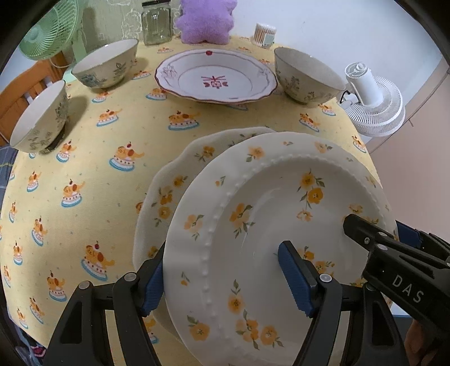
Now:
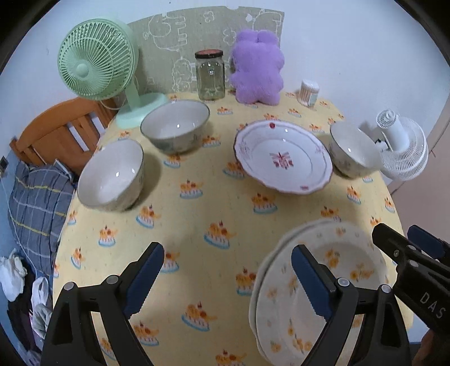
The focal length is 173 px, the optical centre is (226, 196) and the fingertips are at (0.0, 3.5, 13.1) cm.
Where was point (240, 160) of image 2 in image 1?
[159, 78]
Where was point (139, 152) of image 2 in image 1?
[60, 86]
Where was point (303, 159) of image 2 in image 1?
[242, 80]
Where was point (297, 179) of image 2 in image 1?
[228, 94]
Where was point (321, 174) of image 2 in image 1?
[260, 90]
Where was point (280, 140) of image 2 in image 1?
[217, 66]
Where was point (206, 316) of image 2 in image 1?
[103, 260]
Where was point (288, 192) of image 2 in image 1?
[207, 99]
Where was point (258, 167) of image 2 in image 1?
[182, 85]
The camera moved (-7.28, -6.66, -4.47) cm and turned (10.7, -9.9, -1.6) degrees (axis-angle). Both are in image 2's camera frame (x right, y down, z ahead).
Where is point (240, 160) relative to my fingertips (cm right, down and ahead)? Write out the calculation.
In image 1: (159, 78)
Lens distortion: too large to triangulate
Depth ≈ 26.2 cm
Right of the camera ≈ 2.2 cm
Down from the camera ≈ -5.6 cm
Offset = (right, down, depth) - fingertips = (2.2, -5.6, 26.2) - (0.0, 3.5, 13.1) = (2.2, -9.1, 13.1) cm
Is that point where the fingertips would close? no
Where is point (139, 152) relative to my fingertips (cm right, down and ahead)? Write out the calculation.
In image 1: (60, 86)
Lens distortion: too large to triangulate
Depth ≈ 22.8 cm
Right of the camera ≈ -13.0 cm
Down from the camera ≈ -6.5 cm
Offset = (right, down, depth) - fingertips = (-13.0, -6.5, 22.8) - (0.0, 3.5, 13.1) = (-13.0, -10.0, 9.7) cm
Is that point where the fingertips would close? no
